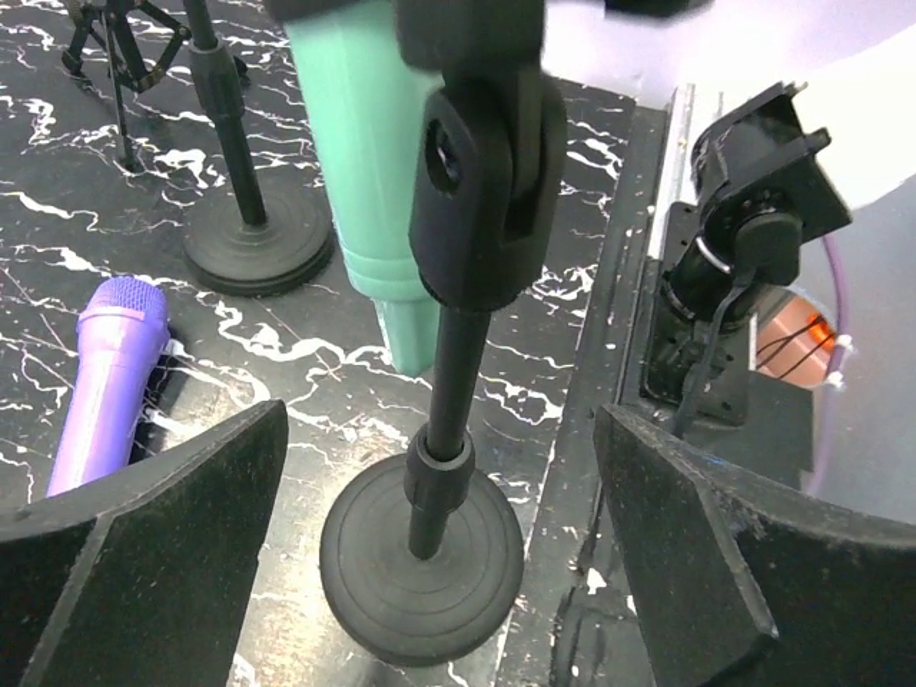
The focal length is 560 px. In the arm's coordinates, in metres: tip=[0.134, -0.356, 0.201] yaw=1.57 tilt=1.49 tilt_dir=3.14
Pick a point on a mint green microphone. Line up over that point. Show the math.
Mint green microphone: pixel (364, 96)
Where the gripper would land: (440, 416)
Gap right in the picture ≈ -0.021 m
Gap up in the picture ≈ 0.023 m
Picture right, in the arm's axes = (cos(yaw), sin(yaw)) = (cos(1.57), sin(1.57)) = (0.001, 1.000)
Picture up, in the arm's axes = (-sin(yaw), cos(yaw)) = (-1.000, 0.001)
Move = gap right × picture right + gap up × picture up = -0.021 × (0.001, 1.000) + 0.023 × (-1.000, 0.001) = (-0.023, -0.021) m
Goal = tip + move = (0.134, -0.356) + (-0.023, -0.021) = (0.111, -0.377) m
Length of the move = √((-0.023)² + (-0.021)²) = 0.031 m
Lined up before moving (within 0.02 m)? 0.031 ≥ 0.02, so no
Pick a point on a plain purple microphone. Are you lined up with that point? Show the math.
Plain purple microphone: pixel (122, 328)
Where the gripper would land: (440, 416)
Gap right in the picture ≈ -0.173 m
Gap up in the picture ≈ 0.121 m
Picture right, in the arm's axes = (cos(yaw), sin(yaw)) = (cos(1.57), sin(1.57)) = (0.001, 1.000)
Picture up, in the arm's axes = (-sin(yaw), cos(yaw)) = (-1.000, 0.001)
Move = gap right × picture right + gap up × picture up = -0.173 × (0.001, 1.000) + 0.121 × (-1.000, 0.001) = (-0.121, -0.173) m
Goal = tip + move = (0.134, -0.356) + (-0.121, -0.173) = (0.013, -0.529) m
Length of the move = √((-0.121)² + (-0.173)²) = 0.211 m
Lined up (within 0.02 m)? 0.211 ≥ 0.02, so no
